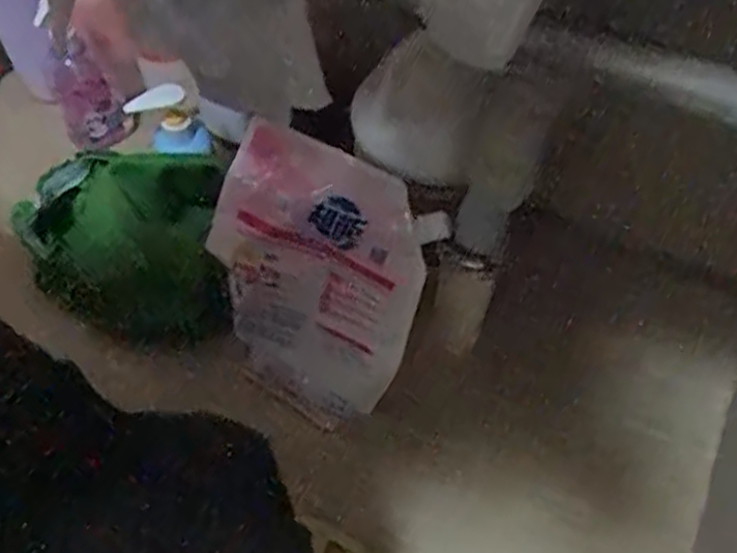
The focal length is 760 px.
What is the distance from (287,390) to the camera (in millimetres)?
719

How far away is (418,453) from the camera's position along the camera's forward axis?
2.325 ft

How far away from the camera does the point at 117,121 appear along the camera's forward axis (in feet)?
2.84

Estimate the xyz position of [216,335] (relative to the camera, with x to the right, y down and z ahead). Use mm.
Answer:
(-143, 55, 716)

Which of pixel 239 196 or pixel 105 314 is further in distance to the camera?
pixel 105 314

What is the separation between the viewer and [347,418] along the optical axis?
2.355ft

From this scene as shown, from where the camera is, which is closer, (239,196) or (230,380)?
(239,196)

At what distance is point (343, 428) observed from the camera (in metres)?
0.72

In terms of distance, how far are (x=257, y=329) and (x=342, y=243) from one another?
0.13m

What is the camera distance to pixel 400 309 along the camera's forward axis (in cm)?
63.1

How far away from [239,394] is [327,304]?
14.4cm

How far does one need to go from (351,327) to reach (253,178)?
15.4 centimetres

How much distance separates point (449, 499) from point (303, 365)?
18.0cm

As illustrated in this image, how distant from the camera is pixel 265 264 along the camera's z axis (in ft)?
2.20

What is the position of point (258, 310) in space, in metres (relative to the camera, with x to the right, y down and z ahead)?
(-0.100, 0.031, 0.694)

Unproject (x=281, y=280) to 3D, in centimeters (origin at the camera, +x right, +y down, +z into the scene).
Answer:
(-7.7, 0.3, 67.2)

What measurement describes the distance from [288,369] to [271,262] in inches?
4.26

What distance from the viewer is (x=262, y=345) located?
705 millimetres

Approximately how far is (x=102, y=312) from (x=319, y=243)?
25.5 centimetres

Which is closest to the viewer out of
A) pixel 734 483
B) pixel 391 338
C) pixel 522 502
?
pixel 734 483

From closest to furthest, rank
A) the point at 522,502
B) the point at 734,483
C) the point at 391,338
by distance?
the point at 734,483, the point at 391,338, the point at 522,502

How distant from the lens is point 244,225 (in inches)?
26.16

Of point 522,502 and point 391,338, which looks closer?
point 391,338
